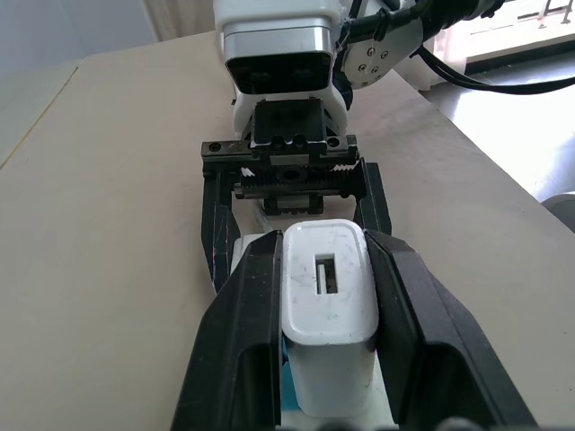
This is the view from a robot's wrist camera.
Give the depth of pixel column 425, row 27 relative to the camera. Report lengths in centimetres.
Pixel column 425, row 27 sits about 23.4 centimetres away.

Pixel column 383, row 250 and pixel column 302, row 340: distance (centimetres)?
Approximately 2.8 centimetres.

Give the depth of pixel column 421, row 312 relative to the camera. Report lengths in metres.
The camera is 0.065 metres from pixel column 421, row 312.

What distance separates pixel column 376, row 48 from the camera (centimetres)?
22.8 centimetres.

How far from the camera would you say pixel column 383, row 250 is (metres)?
Its depth is about 0.084 metres.

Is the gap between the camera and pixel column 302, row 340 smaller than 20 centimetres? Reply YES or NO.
YES

